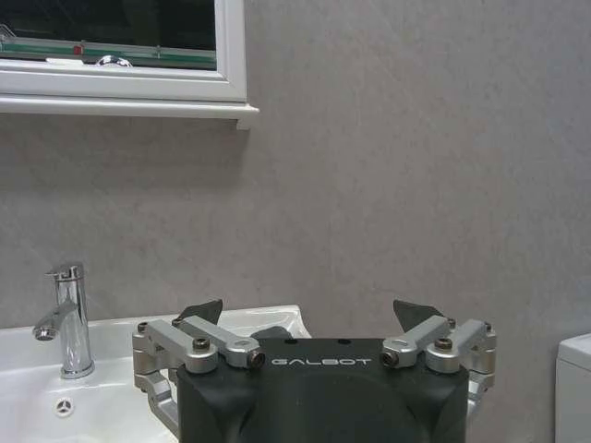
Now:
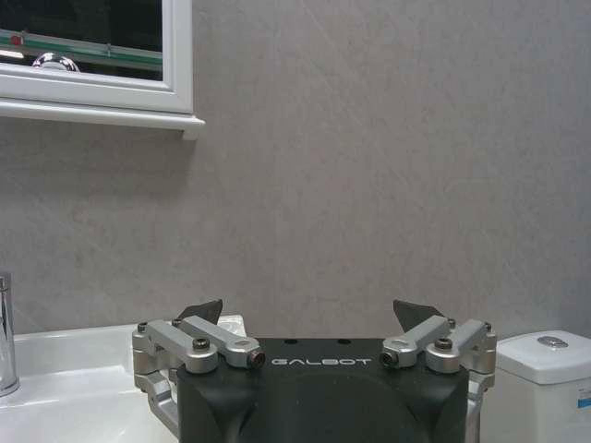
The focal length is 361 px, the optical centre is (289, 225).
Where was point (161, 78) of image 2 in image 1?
[215, 68]
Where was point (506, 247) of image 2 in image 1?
[584, 234]
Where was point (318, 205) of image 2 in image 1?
[374, 192]
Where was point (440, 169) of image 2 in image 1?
[506, 149]
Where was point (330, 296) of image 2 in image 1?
[388, 286]
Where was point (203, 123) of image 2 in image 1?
[257, 111]
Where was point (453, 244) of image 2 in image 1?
[522, 230]
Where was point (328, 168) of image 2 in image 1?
[384, 153]
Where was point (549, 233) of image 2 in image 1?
out of view
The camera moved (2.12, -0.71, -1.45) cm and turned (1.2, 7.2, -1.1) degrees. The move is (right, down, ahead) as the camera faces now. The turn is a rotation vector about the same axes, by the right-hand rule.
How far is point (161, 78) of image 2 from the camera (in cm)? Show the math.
In image 1: (215, 68)
Lens distortion: small
Corrected for the turn = (215, 68) rotated by (-1.2, -7.2, 1.1) degrees = (170, 70)
Parallax in x = 170 − 161 = 9 px, too small to triangulate
Depth by eye ≈ 60.5 cm
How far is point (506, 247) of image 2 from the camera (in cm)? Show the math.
In image 1: (584, 234)
Lens distortion: too large to triangulate
Depth by eye ≈ 99.6 cm
